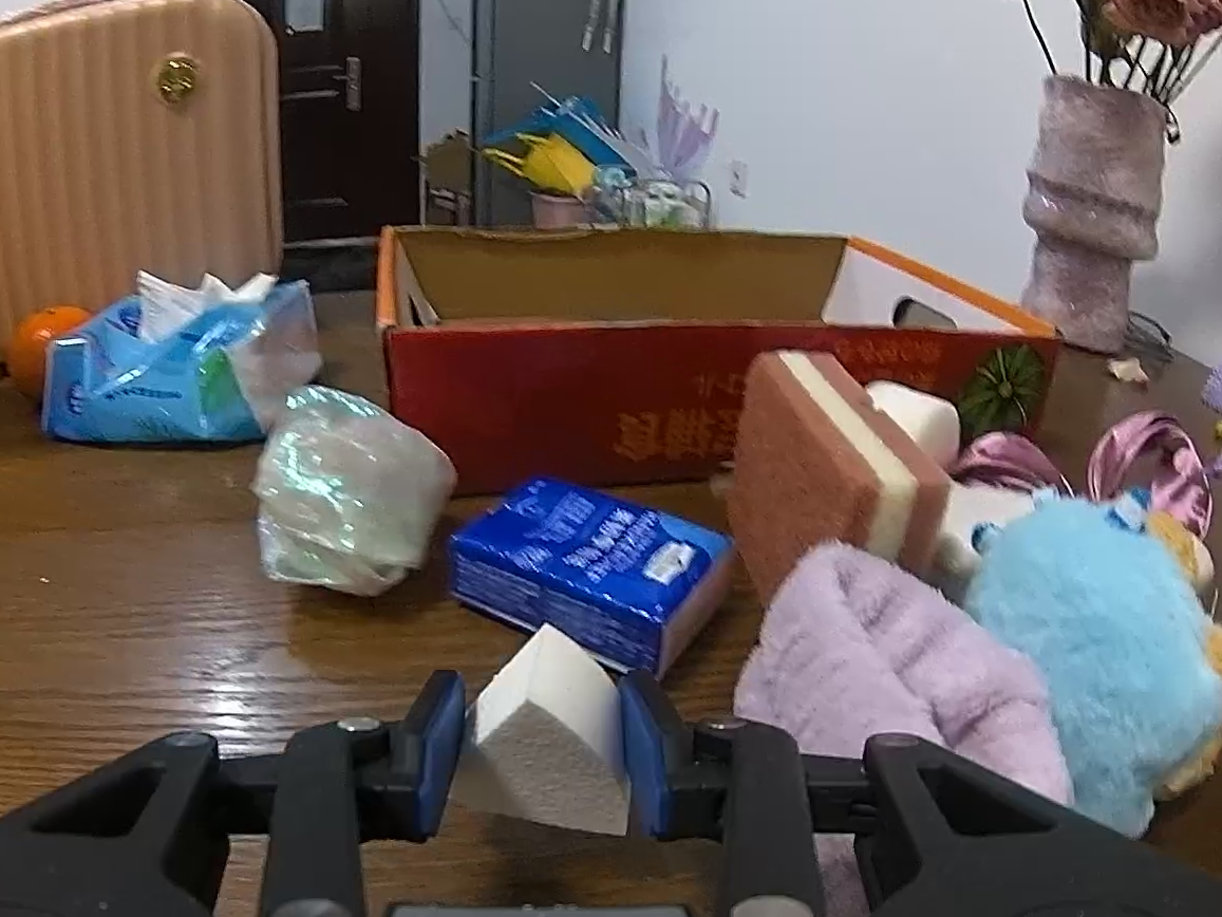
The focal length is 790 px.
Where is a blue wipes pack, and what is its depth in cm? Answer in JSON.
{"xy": [158, 373], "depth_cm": 34.7}
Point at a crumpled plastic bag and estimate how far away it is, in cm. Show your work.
Position in the image: (349, 500)
Edge pixels: (310, 585), (383, 409)
Size in the image = sqrt((383 - 310)^2 + (585 - 409)^2) = 191 px
Actual size: about 6.0 cm
Distance from the camera = focal length * actual size / size in the image = 790 * 6.0 / 191 = 24.8 cm
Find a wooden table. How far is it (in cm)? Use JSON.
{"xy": [21, 616], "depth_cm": 23.9}
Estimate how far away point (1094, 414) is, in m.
0.45
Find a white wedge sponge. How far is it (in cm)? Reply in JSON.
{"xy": [544, 743], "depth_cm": 13.1}
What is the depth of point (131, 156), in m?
0.41
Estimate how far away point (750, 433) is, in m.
0.27
